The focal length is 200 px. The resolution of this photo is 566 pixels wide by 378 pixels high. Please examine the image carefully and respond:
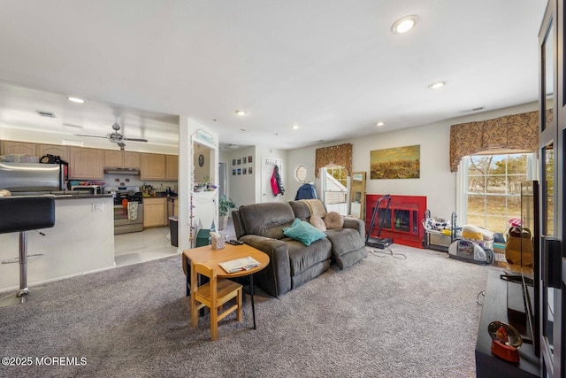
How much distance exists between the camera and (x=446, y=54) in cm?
189

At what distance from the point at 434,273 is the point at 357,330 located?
6.08 feet

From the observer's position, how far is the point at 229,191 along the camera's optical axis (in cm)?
722

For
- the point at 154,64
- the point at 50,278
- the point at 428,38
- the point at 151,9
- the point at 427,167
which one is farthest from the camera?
the point at 427,167

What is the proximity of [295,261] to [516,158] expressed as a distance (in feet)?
12.7

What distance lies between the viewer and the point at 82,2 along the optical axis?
1.35 m

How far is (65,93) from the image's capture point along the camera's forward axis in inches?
105

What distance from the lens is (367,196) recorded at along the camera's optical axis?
16.1 feet

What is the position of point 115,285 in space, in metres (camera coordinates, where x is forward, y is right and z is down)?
(2.47, -2.03, 1.17)

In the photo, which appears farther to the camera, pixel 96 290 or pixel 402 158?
pixel 402 158

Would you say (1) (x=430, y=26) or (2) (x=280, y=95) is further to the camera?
(2) (x=280, y=95)

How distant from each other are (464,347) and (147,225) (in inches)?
254

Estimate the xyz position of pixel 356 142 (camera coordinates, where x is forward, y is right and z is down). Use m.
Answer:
(5.14, 1.86, -1.16)

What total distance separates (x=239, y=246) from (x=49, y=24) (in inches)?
92.6

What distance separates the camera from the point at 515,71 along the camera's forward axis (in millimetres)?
2170

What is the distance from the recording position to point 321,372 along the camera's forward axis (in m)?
1.34

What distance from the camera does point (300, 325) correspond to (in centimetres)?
178

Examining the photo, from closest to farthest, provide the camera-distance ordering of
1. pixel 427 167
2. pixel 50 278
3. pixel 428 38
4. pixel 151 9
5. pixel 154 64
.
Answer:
1. pixel 151 9
2. pixel 428 38
3. pixel 154 64
4. pixel 50 278
5. pixel 427 167

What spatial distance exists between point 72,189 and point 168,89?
168 inches

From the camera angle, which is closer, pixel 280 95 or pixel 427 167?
pixel 280 95

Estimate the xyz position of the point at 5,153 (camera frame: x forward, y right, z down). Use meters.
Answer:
(4.12, -5.60, -0.71)

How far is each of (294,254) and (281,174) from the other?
466cm

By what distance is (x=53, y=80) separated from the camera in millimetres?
2332
